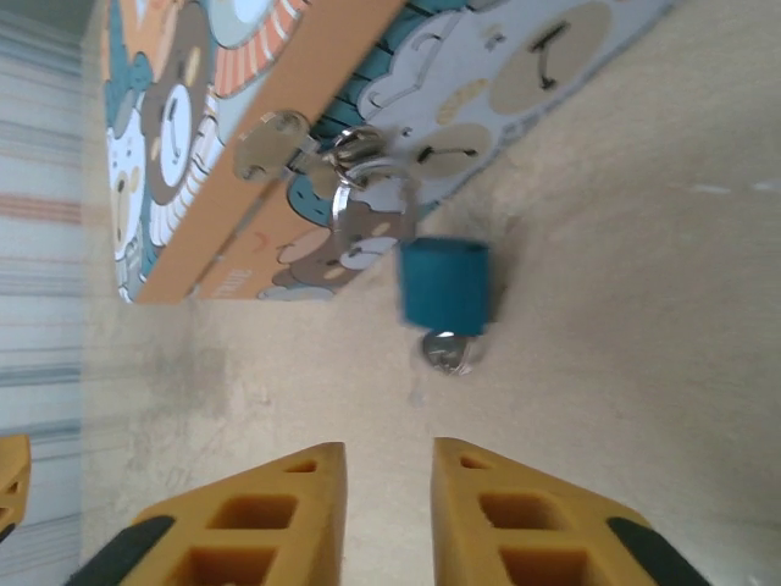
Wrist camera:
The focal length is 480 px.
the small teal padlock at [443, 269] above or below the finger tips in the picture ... above
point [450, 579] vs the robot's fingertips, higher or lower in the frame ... lower
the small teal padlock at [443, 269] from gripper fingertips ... 5.1 centimeters
